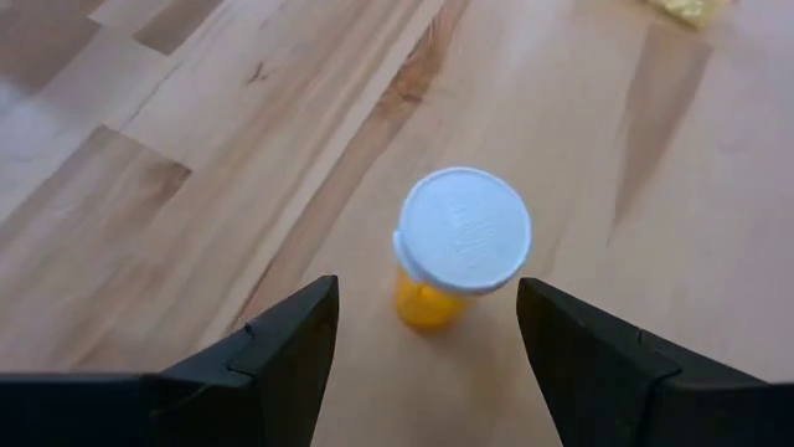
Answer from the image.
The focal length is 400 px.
wrist-cam TCP alignment to the orange bottle seen at (453, 252): right by 0.0 cm / up by 2.5 cm
